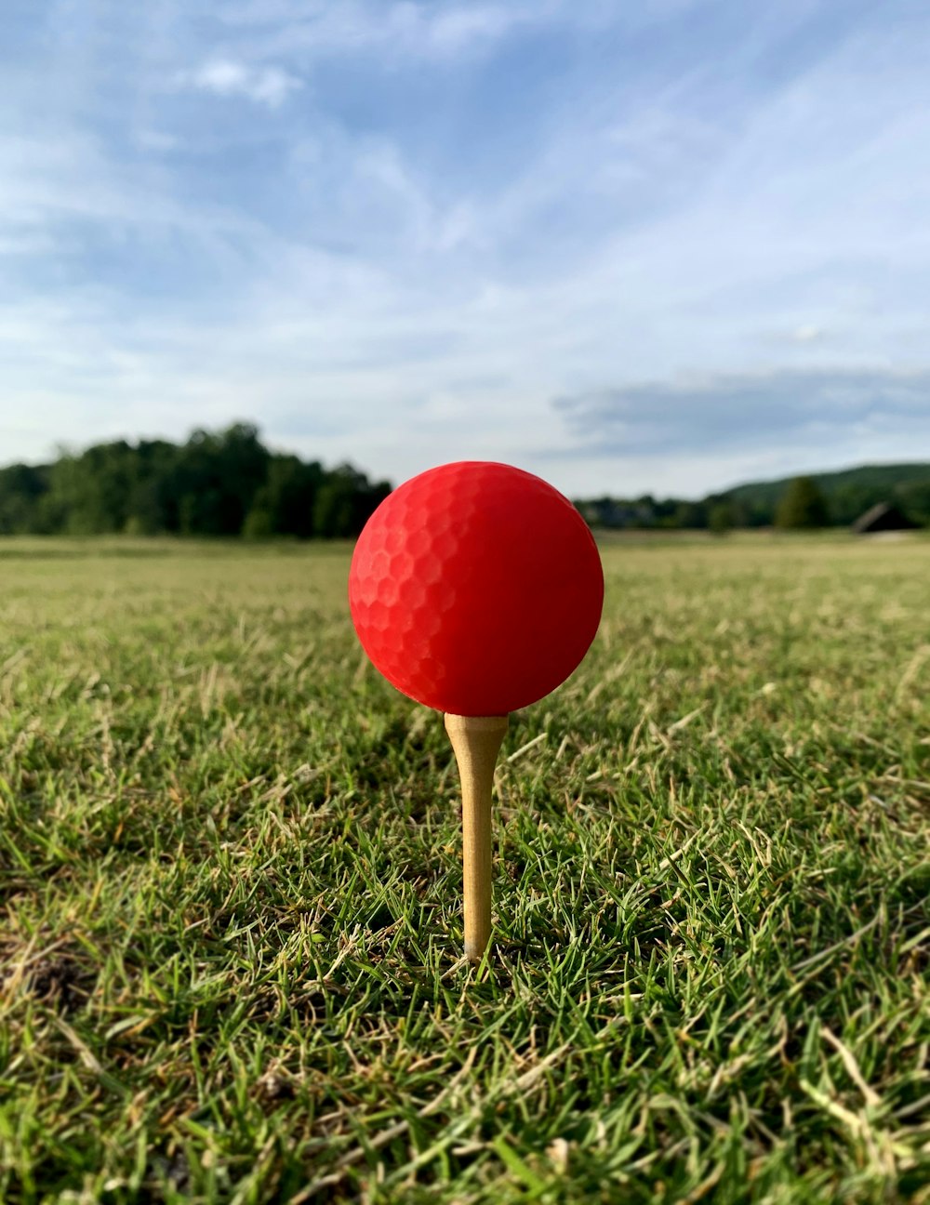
### Find the true width of the red golf ball near column 475, row 589. Use a full sentence.
The estimated width of the red golf ball near column 475, row 589 is 1.7 inches.

### Checking: how far is the wooden golf tee near column 477, row 818 from my camera right now? Use a full sentence.
The camera depth at the wooden golf tee near column 477, row 818 is 6.2 inches.

### What's the z-distance of the red golf ball near column 475, row 589 from the camera? Use a full sentence.
The camera depth at the red golf ball near column 475, row 589 is 5.9 inches.

